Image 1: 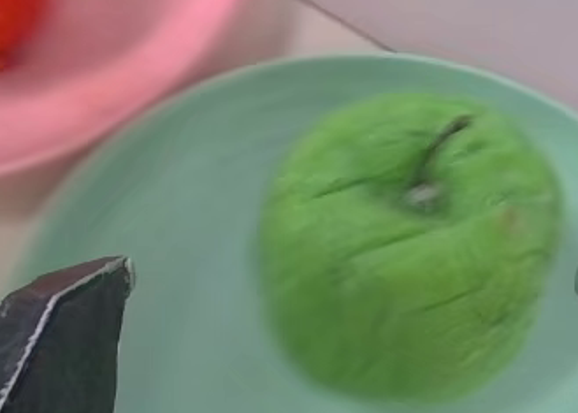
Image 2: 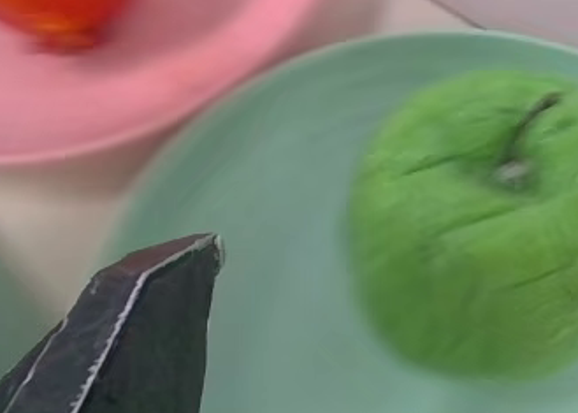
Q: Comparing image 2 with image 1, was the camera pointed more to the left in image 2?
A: Yes.
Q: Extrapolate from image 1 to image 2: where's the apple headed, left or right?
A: Right.
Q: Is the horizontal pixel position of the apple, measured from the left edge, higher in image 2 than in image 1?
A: Yes.
